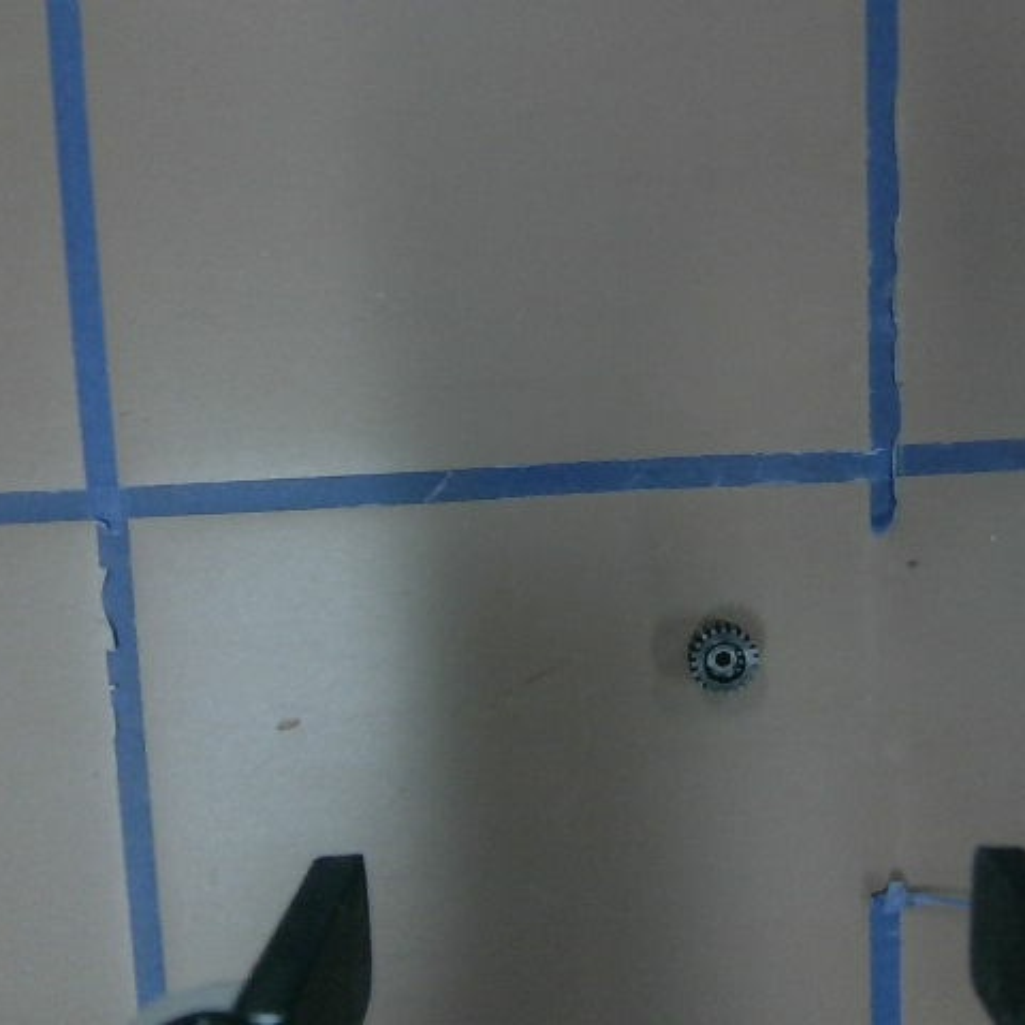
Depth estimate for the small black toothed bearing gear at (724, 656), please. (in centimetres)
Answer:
Around 31.4cm.
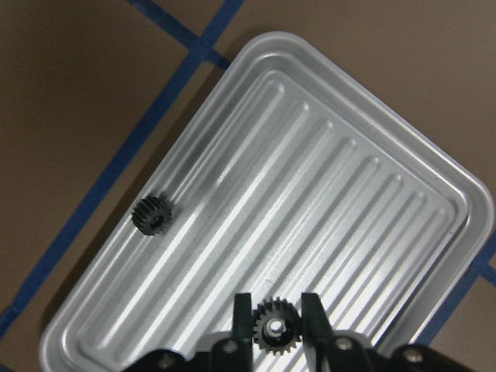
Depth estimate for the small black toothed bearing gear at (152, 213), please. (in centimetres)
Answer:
Around 21.4cm.
